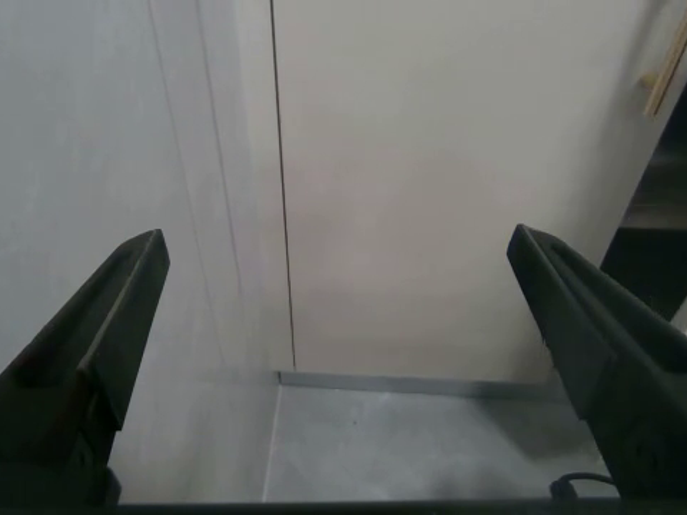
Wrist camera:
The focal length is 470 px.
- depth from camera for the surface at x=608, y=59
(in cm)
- Roughly 44.8 centimetres.
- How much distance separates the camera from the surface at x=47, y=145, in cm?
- Roughly 15.0 centimetres.
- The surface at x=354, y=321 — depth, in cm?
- Roughly 64.7 centimetres.
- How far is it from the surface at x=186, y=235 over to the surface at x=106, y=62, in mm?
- Roughly 124 millimetres.
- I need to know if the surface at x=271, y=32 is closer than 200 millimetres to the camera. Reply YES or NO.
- NO.
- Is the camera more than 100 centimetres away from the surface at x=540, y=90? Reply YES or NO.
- NO.
